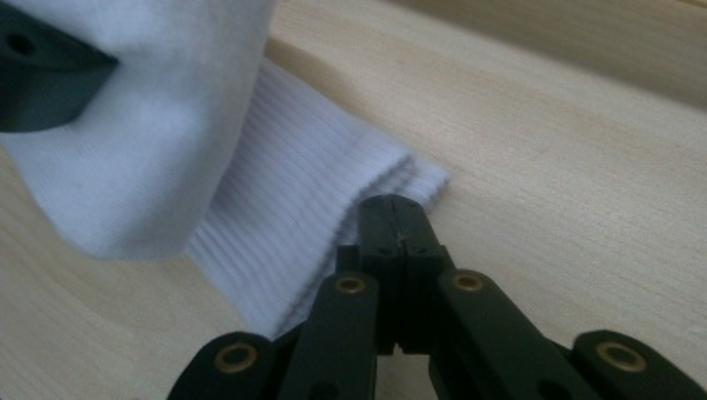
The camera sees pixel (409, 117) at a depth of 12.4 cm.
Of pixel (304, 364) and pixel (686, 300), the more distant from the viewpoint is pixel (686, 300).
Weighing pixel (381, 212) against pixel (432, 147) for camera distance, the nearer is pixel (381, 212).
